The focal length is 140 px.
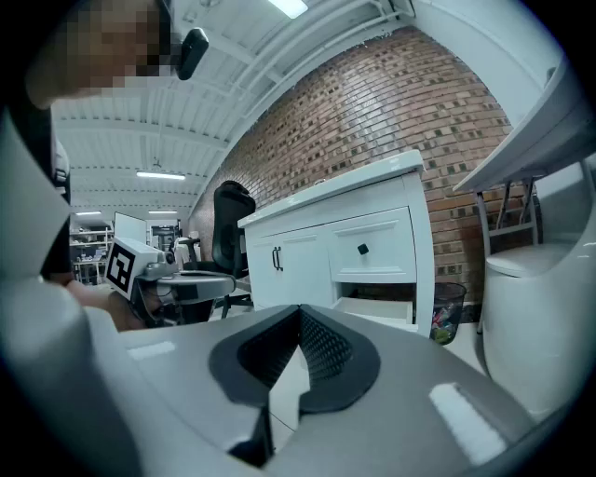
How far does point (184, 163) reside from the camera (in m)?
2.409

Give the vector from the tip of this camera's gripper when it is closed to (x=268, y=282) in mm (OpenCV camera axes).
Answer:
(-173, 211, 681)

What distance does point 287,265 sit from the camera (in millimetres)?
670

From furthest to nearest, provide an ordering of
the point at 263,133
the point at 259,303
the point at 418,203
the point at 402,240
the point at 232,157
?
1. the point at 232,157
2. the point at 263,133
3. the point at 259,303
4. the point at 402,240
5. the point at 418,203

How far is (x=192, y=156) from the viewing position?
228.7 cm

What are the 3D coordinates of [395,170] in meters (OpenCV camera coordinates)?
(0.252, -0.175, 0.308)

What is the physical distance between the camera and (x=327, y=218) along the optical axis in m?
0.507

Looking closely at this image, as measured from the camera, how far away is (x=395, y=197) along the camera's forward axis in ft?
1.139

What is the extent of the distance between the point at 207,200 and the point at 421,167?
152.21 inches

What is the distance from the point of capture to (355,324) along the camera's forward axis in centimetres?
7.3

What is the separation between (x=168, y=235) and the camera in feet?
11.136

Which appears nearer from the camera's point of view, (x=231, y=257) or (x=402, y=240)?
(x=402, y=240)

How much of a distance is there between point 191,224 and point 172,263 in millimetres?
4834

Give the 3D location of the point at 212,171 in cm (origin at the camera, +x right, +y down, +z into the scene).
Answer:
(-192.2, -145.4, 266.7)

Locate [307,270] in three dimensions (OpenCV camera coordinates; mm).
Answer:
(35, 142, 590)

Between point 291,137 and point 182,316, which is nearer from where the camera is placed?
point 182,316

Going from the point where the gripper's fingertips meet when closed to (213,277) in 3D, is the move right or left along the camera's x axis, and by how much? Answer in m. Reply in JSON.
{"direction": "left", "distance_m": 0.111}

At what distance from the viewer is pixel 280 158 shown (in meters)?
1.240

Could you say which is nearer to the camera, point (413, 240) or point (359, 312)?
point (413, 240)

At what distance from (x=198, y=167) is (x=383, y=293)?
157.68 inches

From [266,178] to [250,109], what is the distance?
45.97 inches

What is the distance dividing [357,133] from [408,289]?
1.003m

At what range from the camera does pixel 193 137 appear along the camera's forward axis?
1.758 m

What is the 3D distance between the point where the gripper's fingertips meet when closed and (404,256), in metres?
0.386

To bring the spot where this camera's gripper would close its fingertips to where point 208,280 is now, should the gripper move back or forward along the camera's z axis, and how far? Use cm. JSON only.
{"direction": "forward", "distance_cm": 5.0}

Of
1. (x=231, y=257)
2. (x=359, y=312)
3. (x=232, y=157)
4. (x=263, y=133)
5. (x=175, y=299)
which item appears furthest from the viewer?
(x=232, y=157)

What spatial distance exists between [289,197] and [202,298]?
1.622 ft
